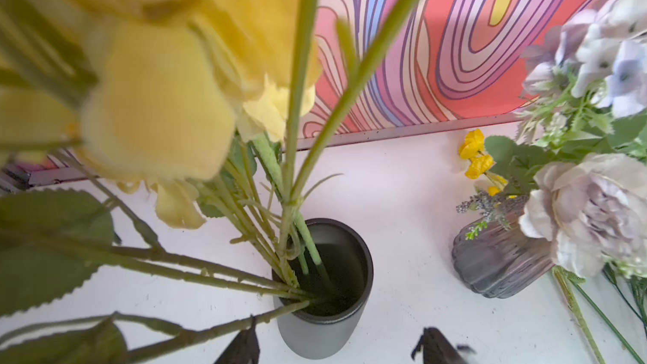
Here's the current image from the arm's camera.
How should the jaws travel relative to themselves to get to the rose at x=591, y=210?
You'd move 137 mm right, 6 mm up and 70 mm forward.
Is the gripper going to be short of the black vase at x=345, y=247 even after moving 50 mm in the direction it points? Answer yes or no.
yes
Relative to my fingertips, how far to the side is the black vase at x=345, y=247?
That's 6 mm right.
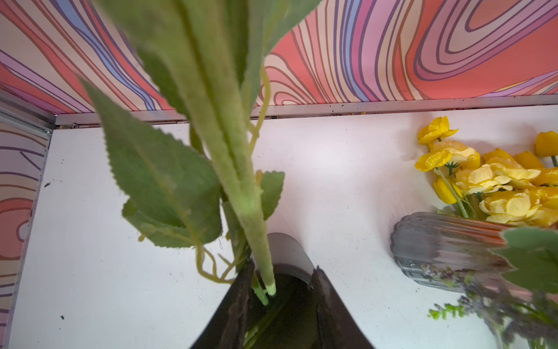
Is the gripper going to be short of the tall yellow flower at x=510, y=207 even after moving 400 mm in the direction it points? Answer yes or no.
no
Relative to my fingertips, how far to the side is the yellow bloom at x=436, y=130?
That's 280 mm right.
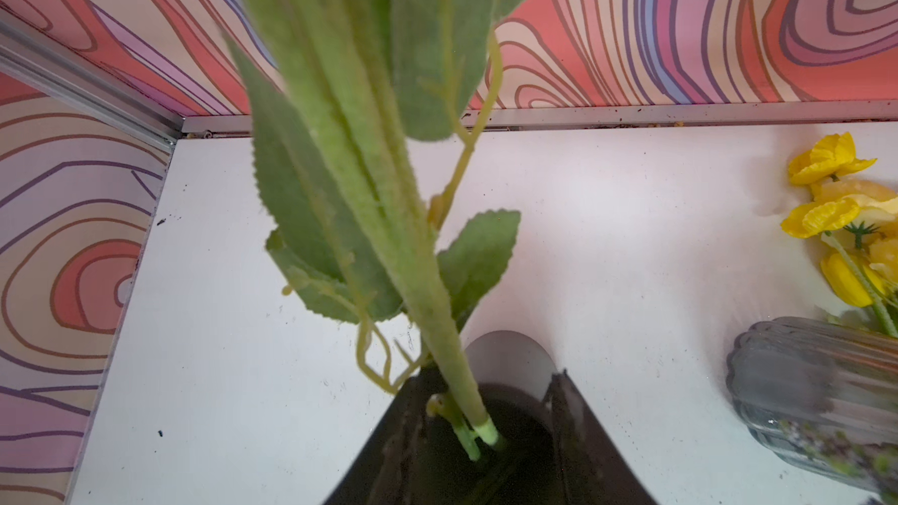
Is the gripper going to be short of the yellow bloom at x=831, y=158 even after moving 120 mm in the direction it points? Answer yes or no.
yes
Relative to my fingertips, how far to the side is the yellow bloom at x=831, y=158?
That's 319 mm right.
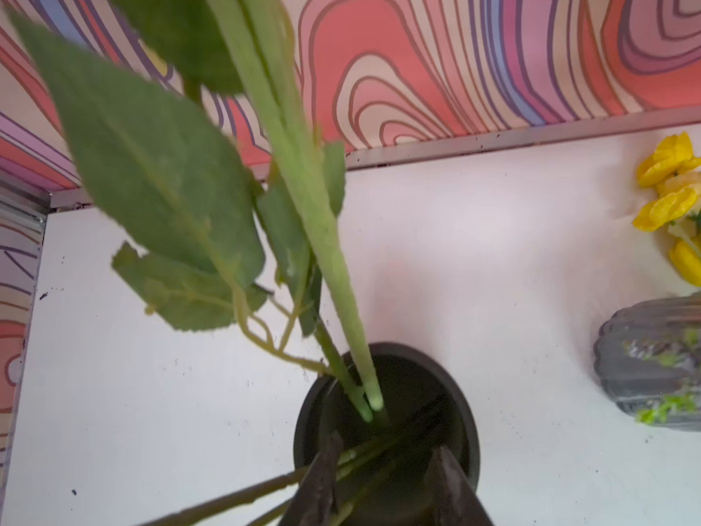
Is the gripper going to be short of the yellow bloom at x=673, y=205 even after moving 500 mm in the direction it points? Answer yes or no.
no
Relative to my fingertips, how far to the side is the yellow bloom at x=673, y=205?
That's 263 mm right.
